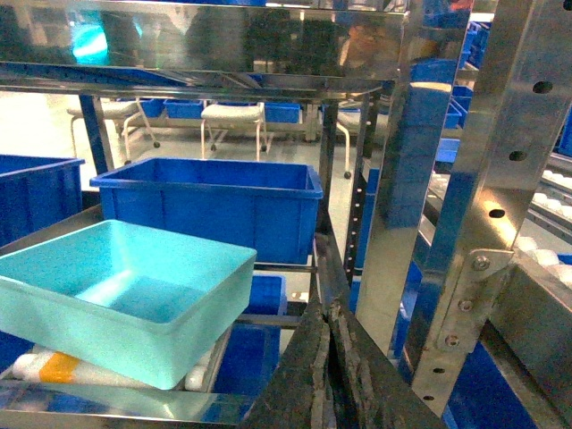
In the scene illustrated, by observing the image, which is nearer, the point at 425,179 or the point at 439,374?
the point at 425,179

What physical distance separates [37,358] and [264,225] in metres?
0.45

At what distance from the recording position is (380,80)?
22.1 centimetres

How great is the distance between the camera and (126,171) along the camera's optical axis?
0.88 m

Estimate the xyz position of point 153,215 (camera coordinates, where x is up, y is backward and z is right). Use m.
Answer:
(0.014, -0.766, -0.298)

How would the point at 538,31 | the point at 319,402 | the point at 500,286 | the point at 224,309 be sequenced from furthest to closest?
the point at 224,309
the point at 500,286
the point at 538,31
the point at 319,402

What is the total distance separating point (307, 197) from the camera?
74.5 cm

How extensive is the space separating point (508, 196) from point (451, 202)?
1.80 inches

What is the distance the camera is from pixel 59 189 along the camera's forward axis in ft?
3.31

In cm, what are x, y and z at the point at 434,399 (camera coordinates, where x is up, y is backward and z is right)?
(-20.8, -41.6, 16.6)

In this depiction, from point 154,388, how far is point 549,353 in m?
0.42

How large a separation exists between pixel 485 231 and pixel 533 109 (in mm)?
102

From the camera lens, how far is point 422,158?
0.808 feet

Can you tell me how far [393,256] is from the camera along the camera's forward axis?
0.28 m

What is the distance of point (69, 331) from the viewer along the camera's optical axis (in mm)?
456

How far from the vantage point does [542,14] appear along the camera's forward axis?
0.23 metres

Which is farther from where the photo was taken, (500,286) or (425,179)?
(500,286)
